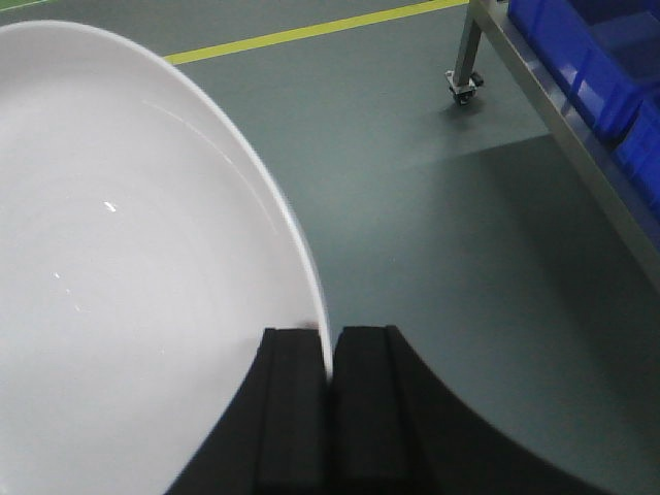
Input: How far does the surface at (x=598, y=312) lie from the point of view of this shot? Measure in inches. Answer in a sentence.
Output: The depth of the surface at (x=598, y=312) is 47.5in.
Input: How far apart are the surface at (x=87, y=428) and the surface at (x=622, y=303) in real space, point to point? Measure in inches. Answer in a sentence.
Output: In the real scene, the surface at (x=87, y=428) and the surface at (x=622, y=303) are separated by 46.9in, point to point.
Input: Is the distance from the camera to the surface at (x=343, y=417) greater than the distance to the surface at (x=622, y=303)?
Output: no
Input: Work out how far the surface at (x=409, y=89) is from the camera's viewpoint. Measure in inches. Answer in a sentence.
Output: The range from the camera to the surface at (x=409, y=89) is 74.0in.
Input: Depth to the surface at (x=76, y=39), please. Measure in inches. Answer in a sentence.
Output: The surface at (x=76, y=39) is at a depth of 5.5in.
Input: Given the surface at (x=87, y=428) and the surface at (x=421, y=225), return the one farther from the camera. Answer in a sentence.
Output: Between the surface at (x=87, y=428) and the surface at (x=421, y=225), the more distant from the lens is the surface at (x=421, y=225).
Input: I'd like to know the distance between the surface at (x=409, y=89) and the surface at (x=76, y=39). Measure in inches. Answer in a sentence.
Output: Going straight from the surface at (x=409, y=89) to the surface at (x=76, y=39) covers 72.5in.
